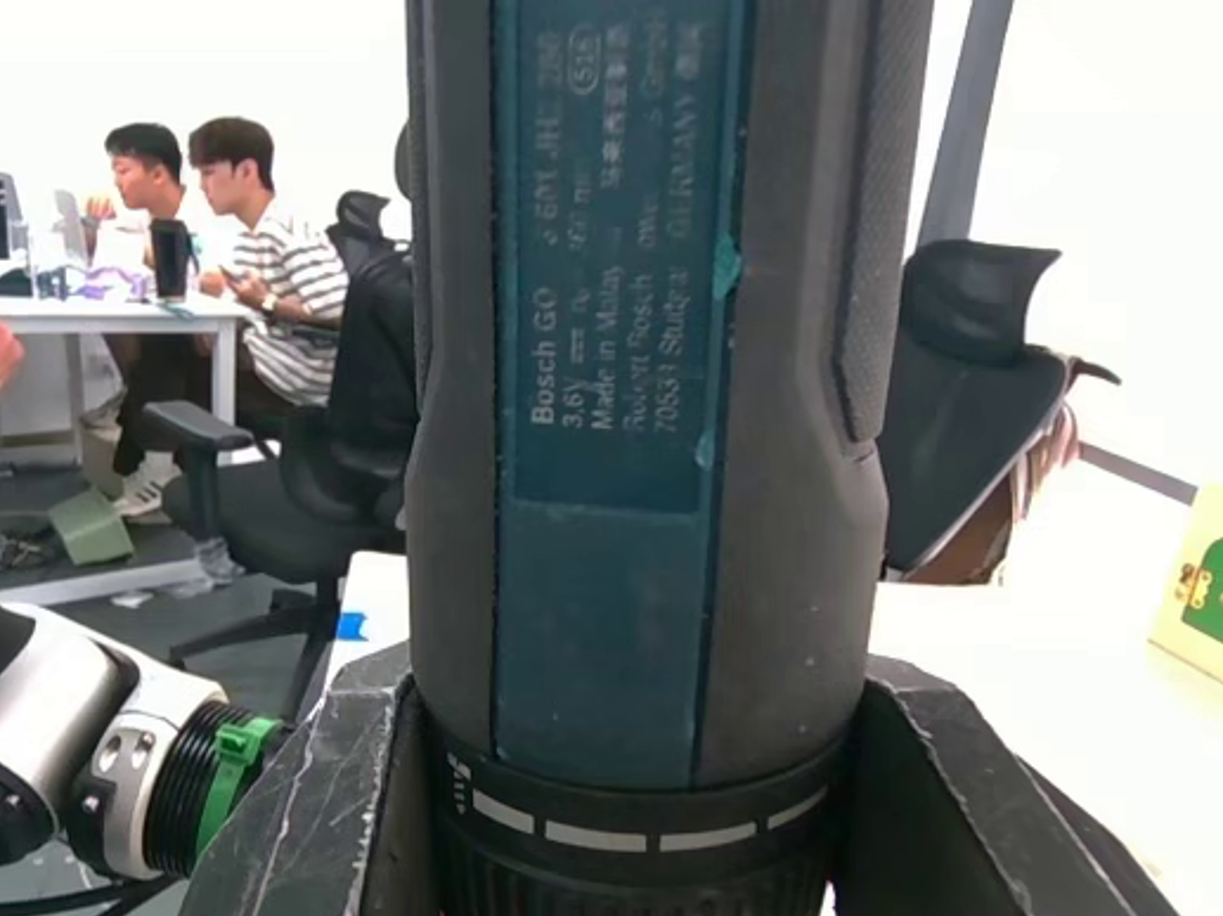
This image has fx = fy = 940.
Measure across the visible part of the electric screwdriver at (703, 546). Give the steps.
Real span ≈ 3.5 cm
Opposite edges: (410, 545), (880, 547)
Apparent span = √((880 - 410)² + (547 - 545)²) = 470 px
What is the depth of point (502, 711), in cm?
6.9
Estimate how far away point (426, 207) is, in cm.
6.4
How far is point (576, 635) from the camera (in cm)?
6.6
